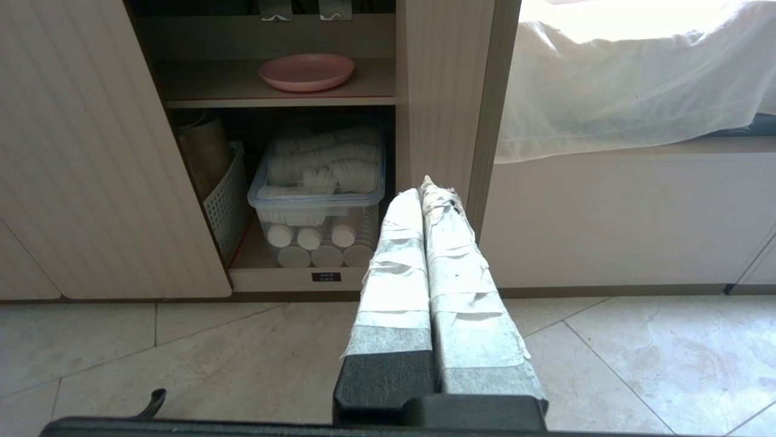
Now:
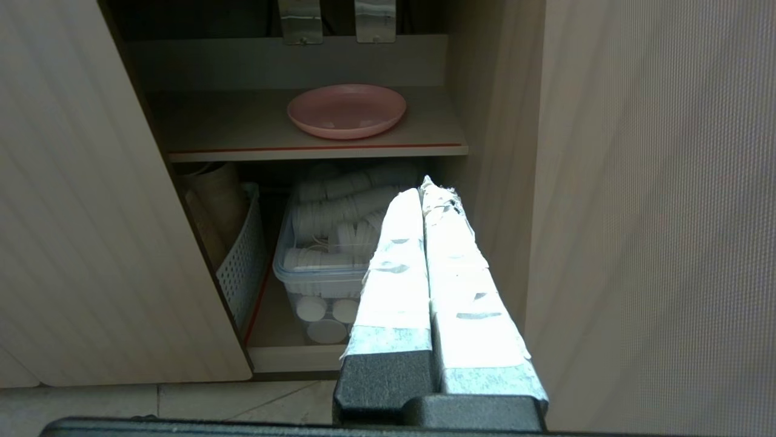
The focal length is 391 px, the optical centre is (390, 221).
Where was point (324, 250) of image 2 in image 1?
[293, 188]
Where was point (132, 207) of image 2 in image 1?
[136, 134]
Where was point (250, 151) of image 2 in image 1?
[228, 99]
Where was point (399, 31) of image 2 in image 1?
[356, 11]
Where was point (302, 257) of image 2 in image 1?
[271, 190]
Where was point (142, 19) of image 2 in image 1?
[147, 0]
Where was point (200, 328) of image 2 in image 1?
[189, 244]
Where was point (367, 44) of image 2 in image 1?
[329, 21]
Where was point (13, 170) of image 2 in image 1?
[51, 101]
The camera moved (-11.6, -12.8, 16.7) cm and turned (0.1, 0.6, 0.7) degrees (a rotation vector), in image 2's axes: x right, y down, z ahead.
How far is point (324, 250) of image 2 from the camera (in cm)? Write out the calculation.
Match in image 1: (293, 188)
Lens distortion: small
Corrected for the turn = (293, 188) rotated by (-0.1, -0.6, -0.7) degrees = (288, 190)
Shift in y = 190 - 250 = -60 px
Pixels from centre = 190 - 221 = -31 px
Depth = (focal length · move down - pixels from centre · move ahead) / shift = (391 · (-12.8) - (-31) · 16.7) / (-60) = (-5004.8 - (-517.7)) / (-60) = -4487.1 / (-60) = 74.8 cm
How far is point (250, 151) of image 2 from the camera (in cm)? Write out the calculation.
Match in image 1: (228, 99)
Lens distortion: small
Corrected for the turn = (228, 99) rotated by (-0.1, -0.6, -0.7) degrees = (222, 101)
Shift in y = 101 - 151 = -50 px
Pixels from centre = 101 - 221 = -120 px
Depth = (focal length · move down - pixels from centre · move ahead) / shift = (391 · (-12.8) - (-120) · 16.7) / (-50) = (-5004.8 - (-2004)) / (-50) = -3000.8 / (-50) = 60.0 cm
